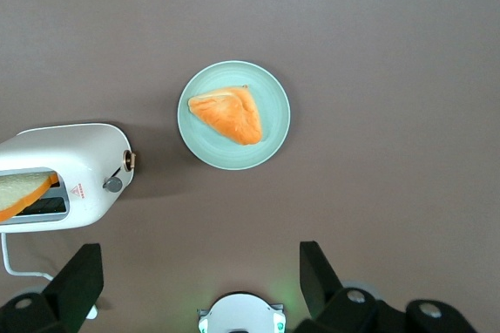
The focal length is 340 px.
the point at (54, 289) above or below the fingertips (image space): Below.
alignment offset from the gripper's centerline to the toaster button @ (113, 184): Left: 16 centimetres and down: 8 centimetres.
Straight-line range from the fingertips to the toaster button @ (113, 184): 38 centimetres.
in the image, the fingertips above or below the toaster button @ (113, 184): Below.
